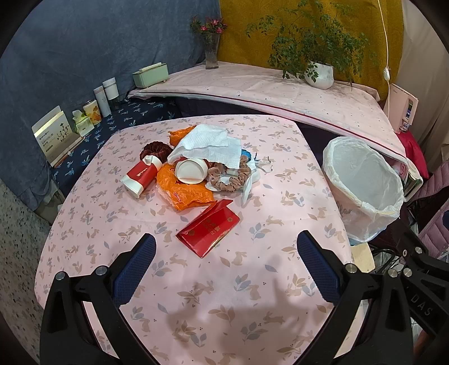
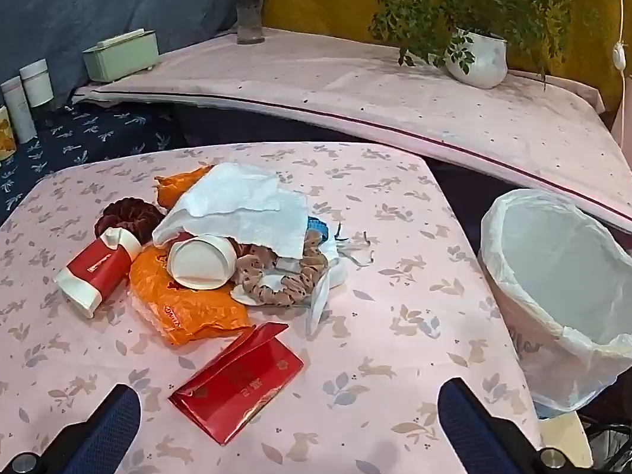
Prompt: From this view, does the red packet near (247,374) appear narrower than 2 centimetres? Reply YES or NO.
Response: NO

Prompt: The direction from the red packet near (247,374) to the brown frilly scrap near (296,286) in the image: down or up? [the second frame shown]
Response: up

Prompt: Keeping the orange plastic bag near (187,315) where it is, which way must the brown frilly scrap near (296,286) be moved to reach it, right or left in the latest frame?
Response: left

